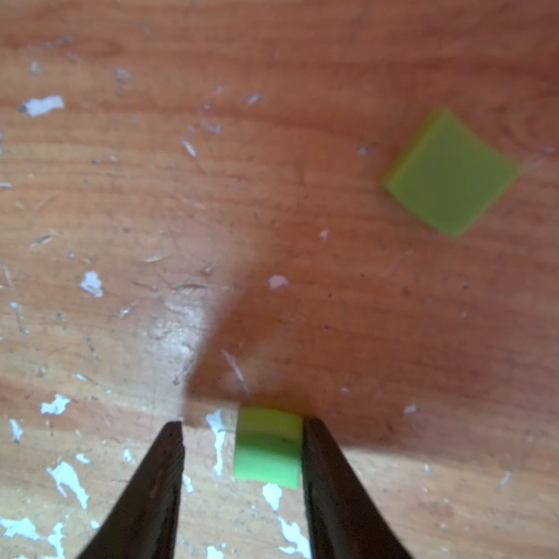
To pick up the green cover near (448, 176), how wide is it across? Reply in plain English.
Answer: The green cover near (448, 176): about 0.8 inches.
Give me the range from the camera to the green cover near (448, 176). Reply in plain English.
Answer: It's roughly 2.6 inches from the lens.
